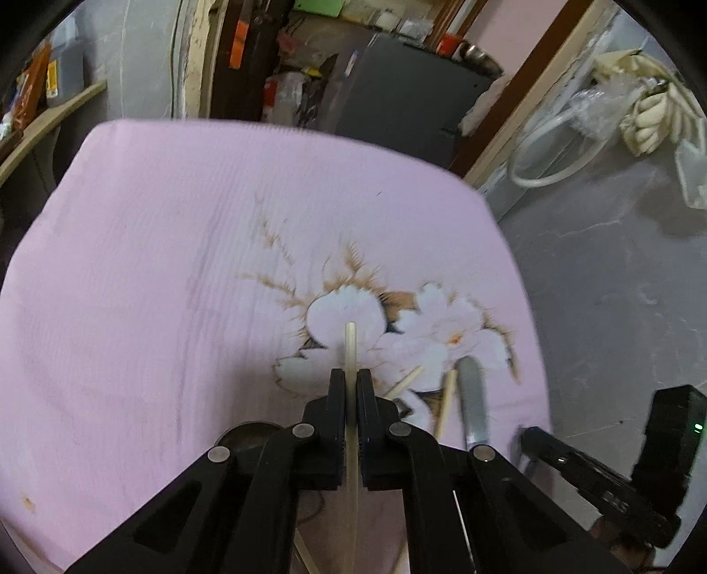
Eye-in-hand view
Input: i need the depth for the table knife near 473,398
Output: 16.5 cm.
Input: What's the z-distance of the spoon bowl near 247,435 from the camera?
Output: 10.1 cm.
Input: Depth to the pink flower-printed cloth near 176,265, please.
Output: 14.1 cm.
Input: i need the depth for the point at 492,267
Output: 23.8 cm.
Input: What distance is the point at 169,362 from the camera at?
Output: 11.8 cm.
Input: Find the depth of the point at 512,405.
Output: 17.4 cm.
Input: The point at 279,148: how much farther than the point at 120,358?
Output: 10.8 cm.
Input: Please tell me the depth of the point at 522,148 as seen from the camera.
Output: 37.4 cm.
